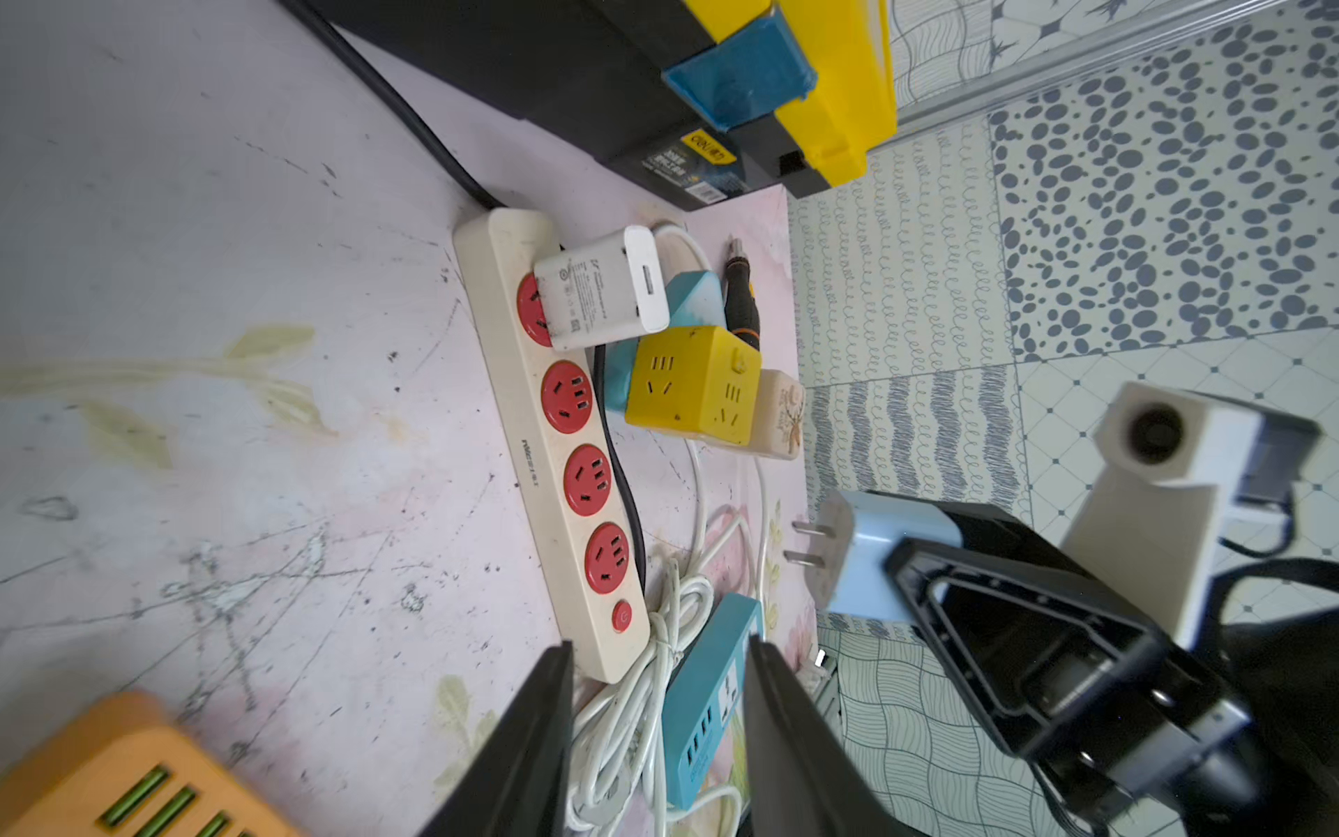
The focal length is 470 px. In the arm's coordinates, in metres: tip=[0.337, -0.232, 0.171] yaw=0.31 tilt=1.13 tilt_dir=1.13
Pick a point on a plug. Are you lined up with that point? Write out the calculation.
Plug: pixel (862, 524)
Going straight down, the gripper lands at: (333, 609)
Offset right in the picture ≈ 0.095 m
Offset up in the picture ≈ 0.028 m
Picture right, in the arm's axes = (cos(yaw), sin(yaw)) = (cos(0.31), sin(0.31)) = (0.952, 0.305)
Picture up, in the arm's axes = (-sin(yaw), cos(yaw)) = (-0.305, 0.952)
Move = offset right × picture right + offset up × picture up = 0.095 × (0.952, 0.305) + 0.028 × (-0.305, 0.952) = (0.082, 0.056) m
Target = tip + move = (0.337, -0.232) + (0.082, 0.056) = (0.419, -0.176) m
Distance to move = √(0.082² + 0.056²) = 0.099 m
Lined up (within 0.02 m)? 0.099 ≥ 0.02, so no
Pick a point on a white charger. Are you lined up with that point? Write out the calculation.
White charger: pixel (602, 286)
Going straight down, the gripper lands at: (333, 609)
Offset right in the picture ≈ 0.061 m
Offset up in the picture ≈ 0.131 m
Picture right, in the arm's axes = (cos(yaw), sin(yaw)) = (cos(0.31), sin(0.31)) = (0.952, 0.305)
Picture up, in the arm's axes = (-sin(yaw), cos(yaw)) = (-0.305, 0.952)
Move = offset right × picture right + offset up × picture up = 0.061 × (0.952, 0.305) + 0.131 × (-0.305, 0.952) = (0.018, 0.143) m
Target = tip + move = (0.337, -0.232) + (0.018, 0.143) = (0.355, -0.089) m
Distance to move = √(0.018² + 0.143²) = 0.144 m
Lined up (within 0.02 m)? 0.144 ≥ 0.02, so no
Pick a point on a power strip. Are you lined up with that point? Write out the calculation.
Power strip: pixel (541, 379)
Going straight down, the gripper lands at: (333, 609)
Offset right in the picture ≈ 0.066 m
Offset up in the picture ≈ 0.098 m
Picture right, in the arm's axes = (cos(yaw), sin(yaw)) = (cos(0.31), sin(0.31)) = (0.952, 0.305)
Picture up, in the arm's axes = (-sin(yaw), cos(yaw)) = (-0.305, 0.952)
Move = offset right × picture right + offset up × picture up = 0.066 × (0.952, 0.305) + 0.098 × (-0.305, 0.952) = (0.033, 0.113) m
Target = tip + move = (0.337, -0.232) + (0.033, 0.113) = (0.370, -0.119) m
Distance to move = √(0.033² + 0.113²) = 0.118 m
Lined up (within 0.02 m)? 0.118 ≥ 0.02, so no
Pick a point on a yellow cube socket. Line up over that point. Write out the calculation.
Yellow cube socket: pixel (694, 370)
Going straight down, the gripper lands at: (333, 609)
Offset right in the picture ≈ 0.132 m
Offset up in the picture ≈ 0.110 m
Picture right, in the arm's axes = (cos(yaw), sin(yaw)) = (cos(0.31), sin(0.31)) = (0.952, 0.305)
Picture up, in the arm's axes = (-sin(yaw), cos(yaw)) = (-0.305, 0.952)
Move = offset right × picture right + offset up × picture up = 0.132 × (0.952, 0.305) + 0.110 × (-0.305, 0.952) = (0.092, 0.145) m
Target = tip + move = (0.337, -0.232) + (0.092, 0.145) = (0.429, -0.087) m
Distance to move = √(0.092² + 0.145²) = 0.172 m
Already lined up (within 0.02 m)? 0.172 ≥ 0.02, so no
